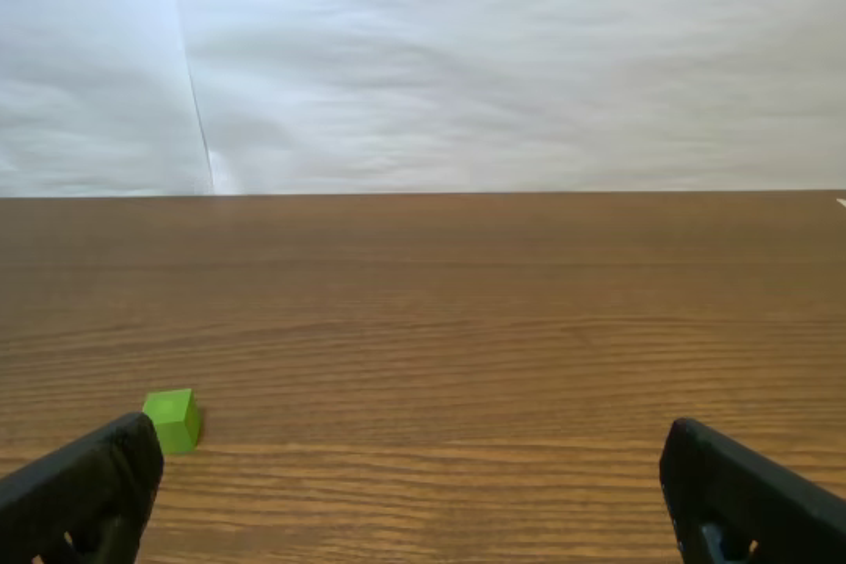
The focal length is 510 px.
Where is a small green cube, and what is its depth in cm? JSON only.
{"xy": [171, 409], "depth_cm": 29.8}
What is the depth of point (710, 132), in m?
0.59
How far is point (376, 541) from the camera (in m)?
0.26
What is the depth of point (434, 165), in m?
0.61
